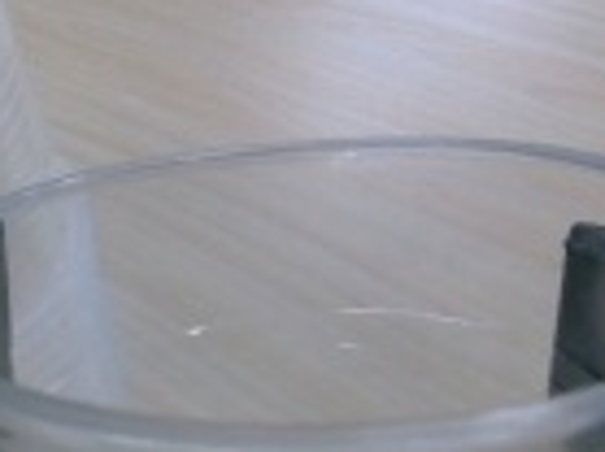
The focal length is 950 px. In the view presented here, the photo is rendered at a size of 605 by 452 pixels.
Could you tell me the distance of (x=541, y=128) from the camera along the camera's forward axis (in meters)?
0.36

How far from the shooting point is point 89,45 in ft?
1.33

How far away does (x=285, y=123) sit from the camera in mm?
363

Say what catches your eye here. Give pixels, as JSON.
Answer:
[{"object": "single clear cup", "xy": [324, 436]}]

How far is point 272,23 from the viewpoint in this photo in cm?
41.9

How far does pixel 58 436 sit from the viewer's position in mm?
60

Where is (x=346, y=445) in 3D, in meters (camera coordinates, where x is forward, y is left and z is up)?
(0.059, -0.002, -0.014)

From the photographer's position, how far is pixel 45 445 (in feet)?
0.20

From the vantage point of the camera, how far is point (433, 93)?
0.38 meters

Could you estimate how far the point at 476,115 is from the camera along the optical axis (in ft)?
1.21
